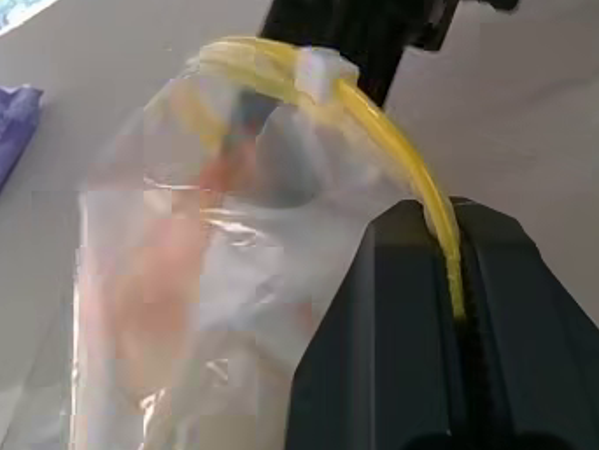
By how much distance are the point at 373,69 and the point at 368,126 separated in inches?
3.36

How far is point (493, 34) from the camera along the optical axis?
0.811ft

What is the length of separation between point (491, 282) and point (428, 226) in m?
0.014

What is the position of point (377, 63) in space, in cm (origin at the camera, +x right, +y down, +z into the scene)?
(2.1, -4.4, 18.5)

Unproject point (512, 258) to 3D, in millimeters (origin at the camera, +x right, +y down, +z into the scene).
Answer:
(23, 4, 73)

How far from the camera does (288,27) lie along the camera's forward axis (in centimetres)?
18.3

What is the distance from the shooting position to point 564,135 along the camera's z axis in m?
0.197

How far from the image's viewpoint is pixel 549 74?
0.216m

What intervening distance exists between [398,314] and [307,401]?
12 mm

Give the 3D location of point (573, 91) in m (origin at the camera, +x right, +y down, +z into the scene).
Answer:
(0.085, -0.041, 0.205)

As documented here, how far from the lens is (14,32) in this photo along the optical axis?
2.536 feet

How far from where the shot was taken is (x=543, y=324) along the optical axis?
66 millimetres

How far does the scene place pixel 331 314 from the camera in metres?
0.072

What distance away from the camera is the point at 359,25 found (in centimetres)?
17.7

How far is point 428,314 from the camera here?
6.8 centimetres
